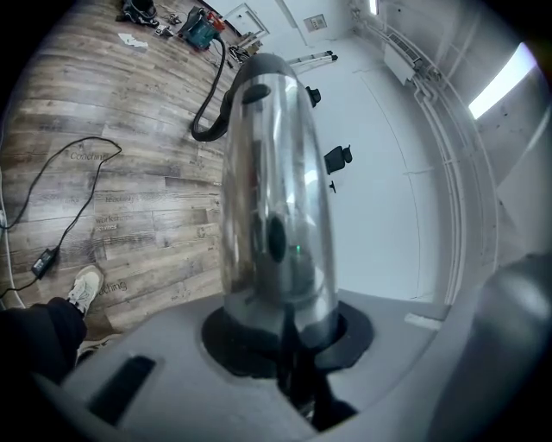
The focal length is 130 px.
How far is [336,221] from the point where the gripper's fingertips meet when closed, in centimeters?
249.0

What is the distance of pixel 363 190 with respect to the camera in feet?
6.90

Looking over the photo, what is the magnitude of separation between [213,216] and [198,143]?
55.6 cm

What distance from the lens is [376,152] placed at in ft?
6.32

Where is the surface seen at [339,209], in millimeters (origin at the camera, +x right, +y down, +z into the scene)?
(1102, -160, 2325)

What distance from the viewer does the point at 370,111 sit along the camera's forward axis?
6.035 ft

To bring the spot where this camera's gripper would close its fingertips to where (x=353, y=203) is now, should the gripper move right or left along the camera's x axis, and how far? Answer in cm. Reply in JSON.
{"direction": "right", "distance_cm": 131.9}

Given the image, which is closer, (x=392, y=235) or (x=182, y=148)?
(x=182, y=148)

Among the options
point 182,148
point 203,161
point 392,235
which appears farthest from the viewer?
point 392,235

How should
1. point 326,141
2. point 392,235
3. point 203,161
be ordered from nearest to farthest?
1. point 203,161
2. point 392,235
3. point 326,141

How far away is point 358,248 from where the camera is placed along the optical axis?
2.21 metres

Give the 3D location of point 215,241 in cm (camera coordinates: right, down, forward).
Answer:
(-43.8, 15.7, 81.5)

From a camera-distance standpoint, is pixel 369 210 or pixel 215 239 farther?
pixel 369 210

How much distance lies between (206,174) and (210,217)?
0.32 metres

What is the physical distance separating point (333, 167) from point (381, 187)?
951 mm

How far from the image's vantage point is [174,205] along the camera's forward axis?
0.62 meters

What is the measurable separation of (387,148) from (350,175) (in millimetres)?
900

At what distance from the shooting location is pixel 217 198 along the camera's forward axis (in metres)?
0.90

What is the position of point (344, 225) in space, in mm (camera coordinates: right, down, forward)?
(1197, 148, 2301)

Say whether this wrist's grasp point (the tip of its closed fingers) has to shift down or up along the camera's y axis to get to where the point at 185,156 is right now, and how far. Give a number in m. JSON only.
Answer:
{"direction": "up", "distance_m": 0.454}

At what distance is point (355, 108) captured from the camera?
195.1 centimetres

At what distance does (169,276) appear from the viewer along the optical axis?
51.4 centimetres

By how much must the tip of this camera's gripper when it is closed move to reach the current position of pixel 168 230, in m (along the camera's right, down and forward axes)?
(-0.600, 0.016, 0.455)

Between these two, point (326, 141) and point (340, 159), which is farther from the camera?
point (326, 141)

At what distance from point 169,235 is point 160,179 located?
31.0cm

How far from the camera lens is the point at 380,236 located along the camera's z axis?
201.7 cm

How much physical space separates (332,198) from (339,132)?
52.35 inches
